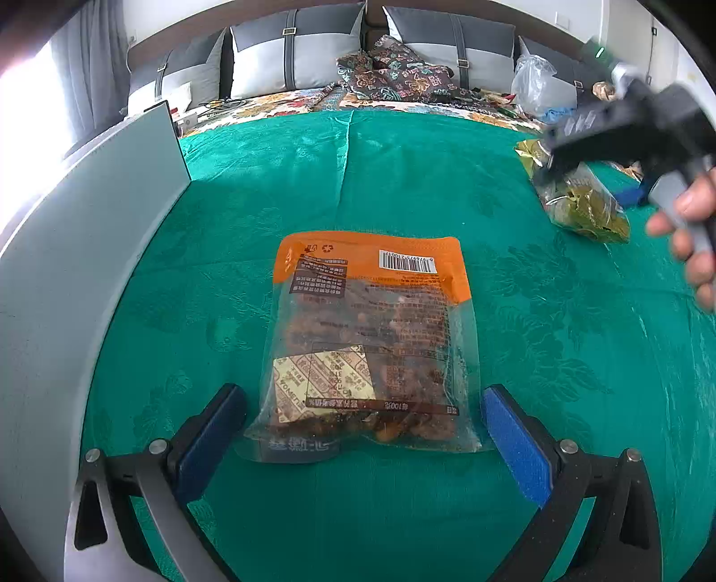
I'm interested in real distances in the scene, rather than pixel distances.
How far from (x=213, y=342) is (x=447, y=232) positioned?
0.513 ft

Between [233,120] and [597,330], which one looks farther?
[233,120]

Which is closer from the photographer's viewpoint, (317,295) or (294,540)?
(294,540)

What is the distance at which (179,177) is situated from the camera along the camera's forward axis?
0.684 feet

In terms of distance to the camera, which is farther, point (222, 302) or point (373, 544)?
point (222, 302)

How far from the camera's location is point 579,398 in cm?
10.5

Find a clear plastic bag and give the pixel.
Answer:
[533,81]

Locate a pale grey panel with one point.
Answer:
[90, 215]

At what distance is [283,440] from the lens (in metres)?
0.094

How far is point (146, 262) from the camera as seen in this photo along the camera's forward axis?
0.528 ft

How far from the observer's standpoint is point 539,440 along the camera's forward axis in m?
0.064

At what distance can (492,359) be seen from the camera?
0.394ft

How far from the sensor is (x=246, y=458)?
93 millimetres

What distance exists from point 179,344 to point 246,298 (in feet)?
0.153

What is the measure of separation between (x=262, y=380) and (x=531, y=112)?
129.7 cm

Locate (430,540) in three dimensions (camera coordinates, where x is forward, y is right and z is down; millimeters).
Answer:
(75, 26, 88)

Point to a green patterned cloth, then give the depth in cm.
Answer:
(403,179), 21.2 cm

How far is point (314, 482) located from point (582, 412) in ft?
0.437

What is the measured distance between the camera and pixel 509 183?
0.221 m

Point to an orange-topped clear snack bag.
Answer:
(372, 340)

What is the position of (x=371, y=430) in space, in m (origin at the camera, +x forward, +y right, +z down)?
(0.095, 0.004, 0.045)
